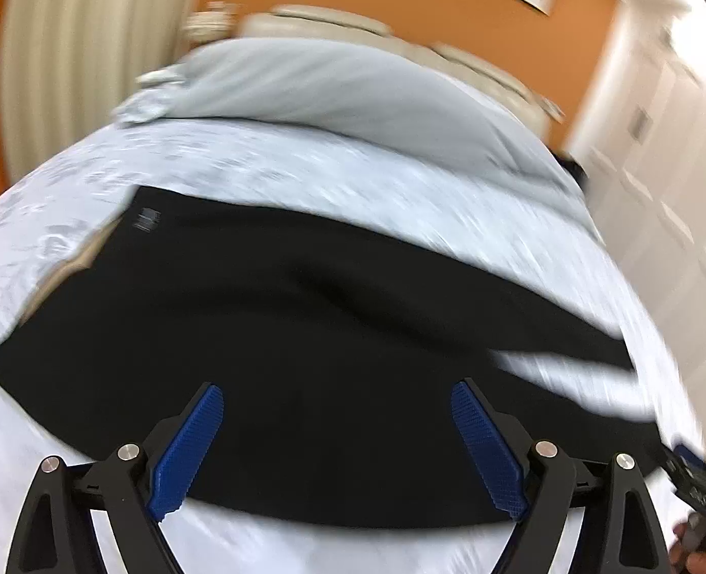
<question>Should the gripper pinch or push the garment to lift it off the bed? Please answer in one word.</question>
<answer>Pinch</answer>
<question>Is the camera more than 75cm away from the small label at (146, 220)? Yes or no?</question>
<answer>No.</answer>
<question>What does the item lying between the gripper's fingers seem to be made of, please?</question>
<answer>Soft fabric</answer>
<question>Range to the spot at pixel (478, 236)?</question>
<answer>54.9cm.</answer>
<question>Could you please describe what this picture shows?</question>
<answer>A dark garment is spread out on a bed with a pale patterned cover, with a gripper's two blue-padded fingers in the foreground and a grey pillow or bedding at the far end.</answer>
